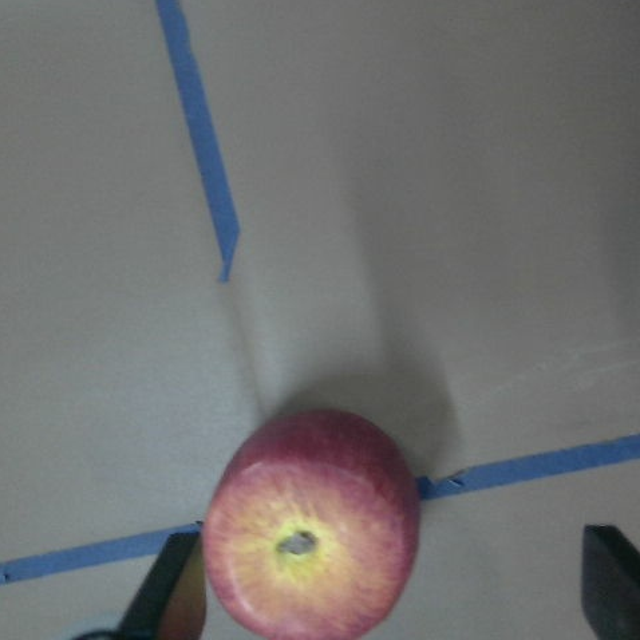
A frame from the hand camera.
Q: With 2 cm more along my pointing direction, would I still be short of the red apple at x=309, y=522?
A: Yes.
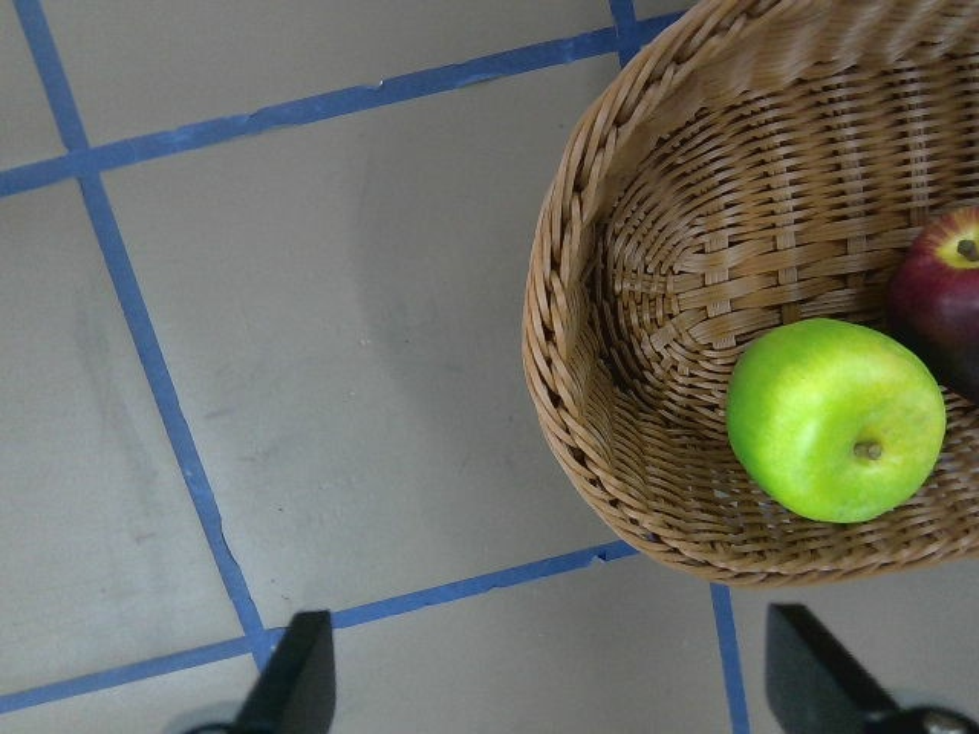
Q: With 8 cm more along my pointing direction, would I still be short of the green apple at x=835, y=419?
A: Yes.
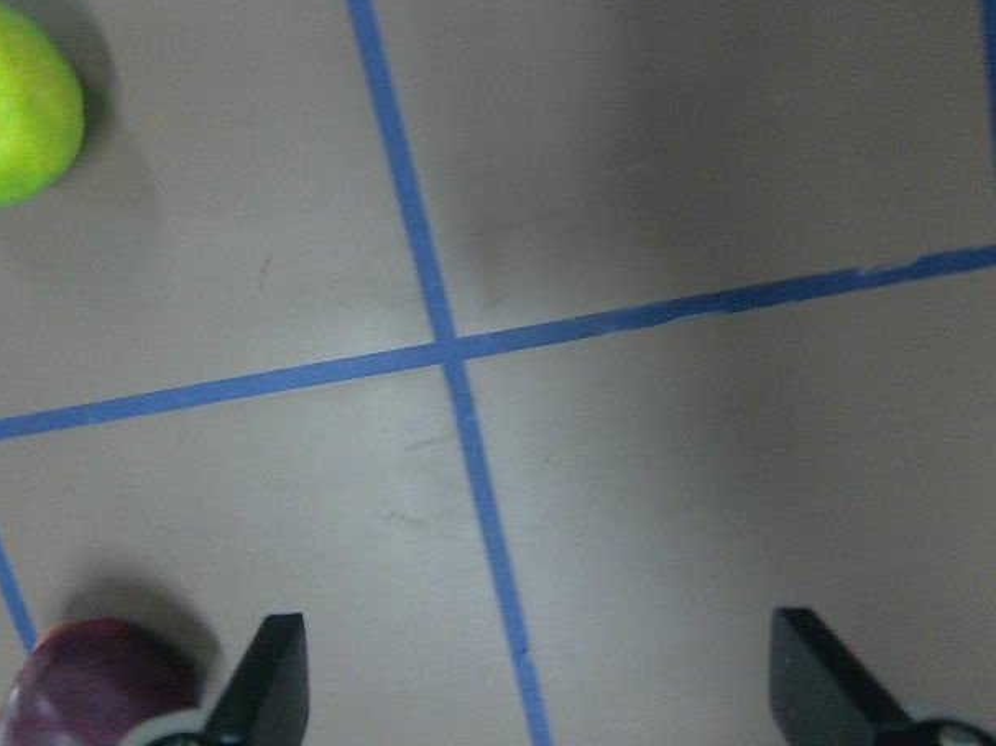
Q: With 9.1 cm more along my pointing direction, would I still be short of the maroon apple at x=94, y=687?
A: Yes.
